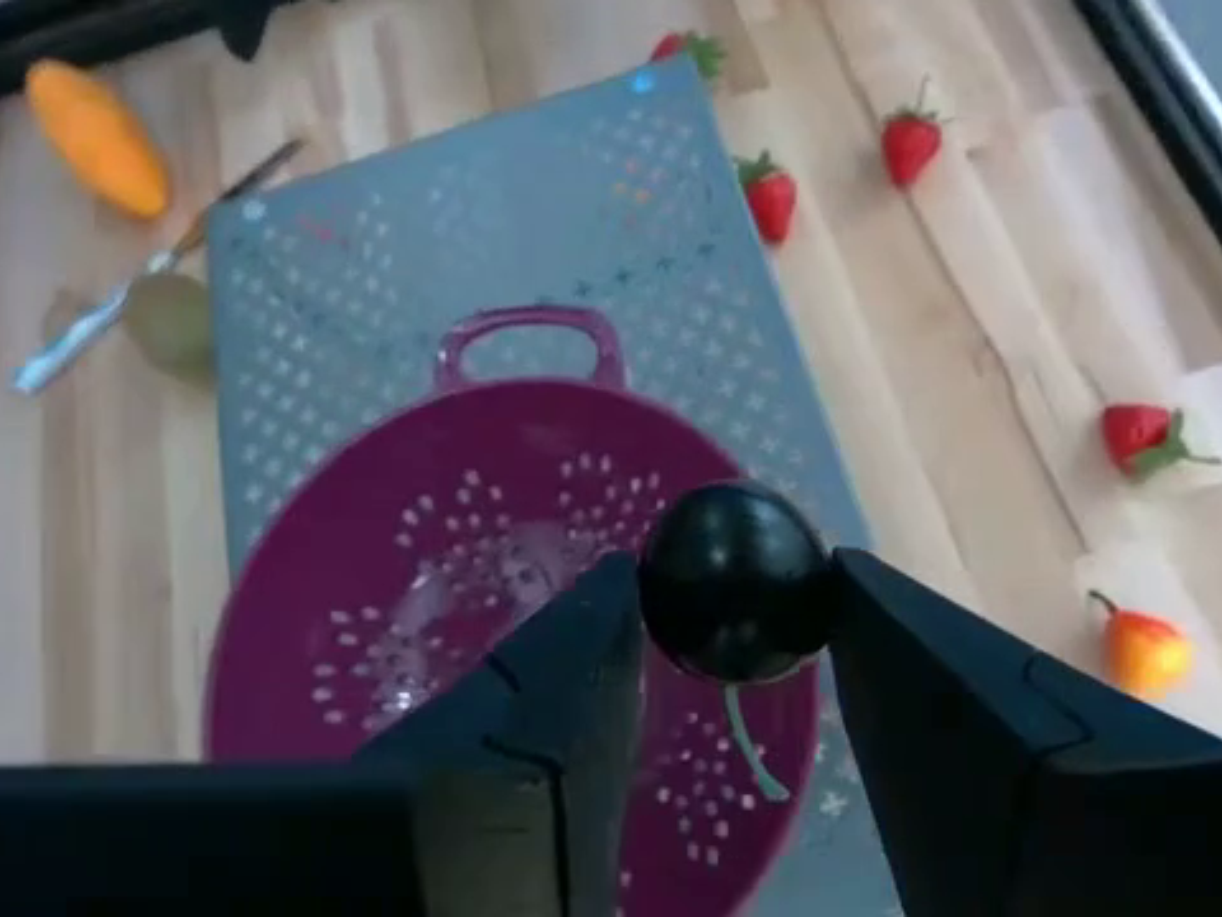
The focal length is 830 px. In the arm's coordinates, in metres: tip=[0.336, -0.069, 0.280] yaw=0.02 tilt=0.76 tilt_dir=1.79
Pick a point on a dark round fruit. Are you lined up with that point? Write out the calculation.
Dark round fruit: pixel (731, 584)
Going straight down, the gripper lands at: (754, 597)
Offset right in the picture: about -0.001 m
Offset up in the picture: about 0.000 m
Picture right, in the arm's axes = (cos(yaw), sin(yaw)) = (cos(0.02), sin(0.02)) = (1.000, 0.020)
Picture up, in the arm's axes = (-sin(yaw), cos(yaw)) = (-0.020, 1.000)
Move = offset right * picture right + offset up * picture up = -0.001 * (1.000, 0.020) + 0.000 * (-0.020, 1.000) = (-0.001, 0.000) m
Goal = tip + move = (0.336, -0.069) + (-0.001, 0.000) = (0.335, -0.069) m
Length of the move = sqrt((-0.001)^2 + 0.000^2) = 0.001 m
Lined up (within 0.02 m)? 0.001 < 0.02, so yes
